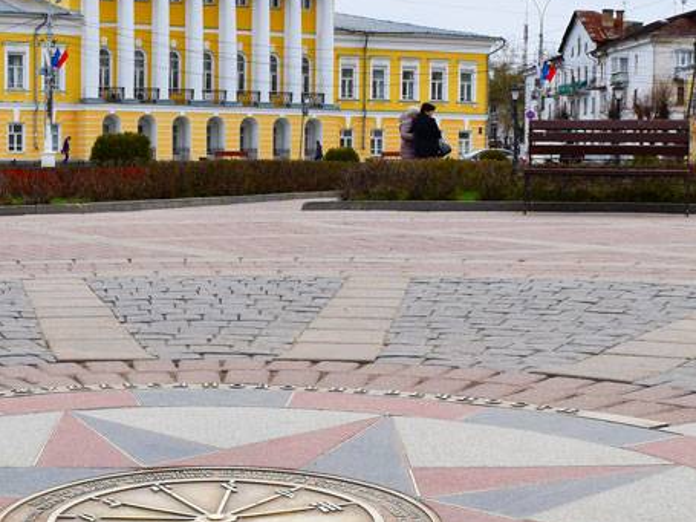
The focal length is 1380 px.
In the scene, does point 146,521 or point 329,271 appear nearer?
point 146,521

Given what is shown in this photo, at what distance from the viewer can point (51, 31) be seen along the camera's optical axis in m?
74.9

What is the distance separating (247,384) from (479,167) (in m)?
19.0

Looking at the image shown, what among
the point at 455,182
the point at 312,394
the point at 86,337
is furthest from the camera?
the point at 455,182

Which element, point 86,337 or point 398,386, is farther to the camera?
point 86,337

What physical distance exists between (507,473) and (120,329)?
4.24 m

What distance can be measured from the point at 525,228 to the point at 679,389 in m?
11.6

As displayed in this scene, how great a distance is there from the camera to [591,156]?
23206 mm

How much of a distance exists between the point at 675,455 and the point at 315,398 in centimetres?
178

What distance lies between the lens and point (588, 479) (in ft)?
16.6

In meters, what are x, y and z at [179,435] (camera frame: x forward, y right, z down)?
(5.68, -0.70, 0.72)

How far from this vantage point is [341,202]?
25.5 m

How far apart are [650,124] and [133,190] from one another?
11.6 m

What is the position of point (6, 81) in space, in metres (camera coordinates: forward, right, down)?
(76.55, -19.16, -10.06)

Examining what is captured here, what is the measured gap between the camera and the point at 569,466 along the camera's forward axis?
528cm

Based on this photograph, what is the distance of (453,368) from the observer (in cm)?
761

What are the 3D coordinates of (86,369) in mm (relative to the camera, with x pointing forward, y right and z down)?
(7428, -1426, 592)

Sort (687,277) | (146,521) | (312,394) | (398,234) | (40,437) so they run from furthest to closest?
(398,234), (687,277), (312,394), (40,437), (146,521)

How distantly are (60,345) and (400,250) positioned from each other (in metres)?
6.96

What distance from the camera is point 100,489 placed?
15.6 ft

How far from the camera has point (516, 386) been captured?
7.10 m

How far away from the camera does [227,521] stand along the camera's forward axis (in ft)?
14.3

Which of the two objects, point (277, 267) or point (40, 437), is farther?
point (277, 267)
